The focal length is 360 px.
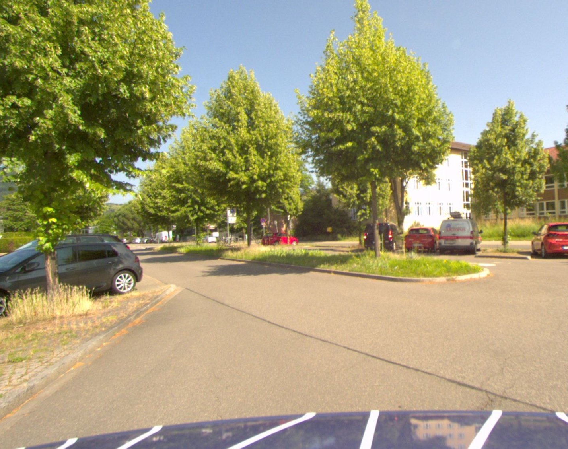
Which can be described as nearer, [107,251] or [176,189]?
[107,251]

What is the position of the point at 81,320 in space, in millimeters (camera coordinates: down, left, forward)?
(1727, 3424, 7575)

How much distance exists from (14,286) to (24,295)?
0.24 m

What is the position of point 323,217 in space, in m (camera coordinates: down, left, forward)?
(-0.84, -5.40, 45.98)

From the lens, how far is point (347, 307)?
7.13m

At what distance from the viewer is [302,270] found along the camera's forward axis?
42.2ft

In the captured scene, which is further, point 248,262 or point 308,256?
point 248,262

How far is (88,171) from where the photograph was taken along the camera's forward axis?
7718 mm

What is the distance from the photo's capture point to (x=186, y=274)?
637 inches

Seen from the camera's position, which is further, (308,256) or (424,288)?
(308,256)

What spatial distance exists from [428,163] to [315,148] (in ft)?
11.3

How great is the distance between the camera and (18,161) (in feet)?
23.2

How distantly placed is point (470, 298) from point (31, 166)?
7.93 metres

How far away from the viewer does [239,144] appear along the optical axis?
18.8m

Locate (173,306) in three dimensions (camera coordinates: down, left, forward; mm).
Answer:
(1866, 2311, 9034)

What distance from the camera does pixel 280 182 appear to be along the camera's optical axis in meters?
19.2

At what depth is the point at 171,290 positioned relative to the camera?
11.1 metres

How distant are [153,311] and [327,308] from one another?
3.84 meters

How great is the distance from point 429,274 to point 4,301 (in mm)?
8413

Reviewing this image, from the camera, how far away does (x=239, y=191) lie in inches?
771

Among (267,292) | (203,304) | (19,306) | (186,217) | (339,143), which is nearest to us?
(19,306)

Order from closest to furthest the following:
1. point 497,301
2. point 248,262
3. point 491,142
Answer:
point 497,301 → point 491,142 → point 248,262

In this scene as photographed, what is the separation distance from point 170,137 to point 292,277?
5.83 metres
